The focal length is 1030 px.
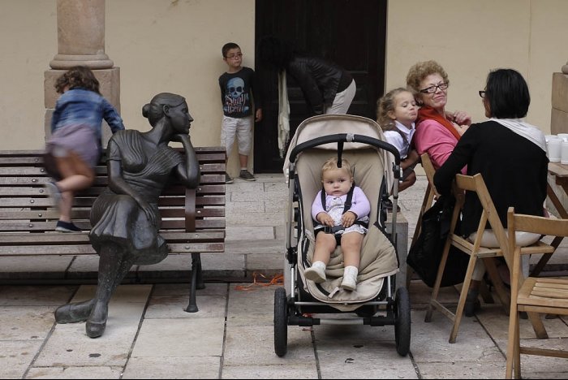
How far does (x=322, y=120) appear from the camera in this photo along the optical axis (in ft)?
21.8

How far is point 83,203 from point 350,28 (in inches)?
199

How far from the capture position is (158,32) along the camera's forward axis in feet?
36.4

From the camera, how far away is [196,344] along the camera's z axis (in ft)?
20.3

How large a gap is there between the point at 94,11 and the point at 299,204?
3.05m

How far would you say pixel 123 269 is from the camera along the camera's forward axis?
6.65 m

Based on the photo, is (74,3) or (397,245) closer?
(397,245)

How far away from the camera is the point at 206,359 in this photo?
233 inches

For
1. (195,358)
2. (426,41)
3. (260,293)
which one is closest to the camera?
(195,358)

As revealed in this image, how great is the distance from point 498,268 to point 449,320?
53cm

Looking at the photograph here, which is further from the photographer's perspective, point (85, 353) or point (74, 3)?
point (74, 3)

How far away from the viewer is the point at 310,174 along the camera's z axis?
6539mm

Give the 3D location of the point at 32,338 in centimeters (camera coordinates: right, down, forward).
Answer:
(-154, 91, 629)

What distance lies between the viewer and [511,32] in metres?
11.3

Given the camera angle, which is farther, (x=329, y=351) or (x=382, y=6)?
(x=382, y=6)

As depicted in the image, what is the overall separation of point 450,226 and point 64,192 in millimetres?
2606

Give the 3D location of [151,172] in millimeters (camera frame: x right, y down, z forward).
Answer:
(-887, -117, 6863)

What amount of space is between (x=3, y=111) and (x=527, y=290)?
738 centimetres

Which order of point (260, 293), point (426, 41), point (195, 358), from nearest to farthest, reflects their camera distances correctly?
point (195, 358), point (260, 293), point (426, 41)

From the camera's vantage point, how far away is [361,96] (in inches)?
454

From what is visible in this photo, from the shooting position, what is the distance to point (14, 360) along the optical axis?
5.90 meters

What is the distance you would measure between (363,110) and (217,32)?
186 centimetres

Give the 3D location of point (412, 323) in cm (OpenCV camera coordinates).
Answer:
(83, 86, 662)
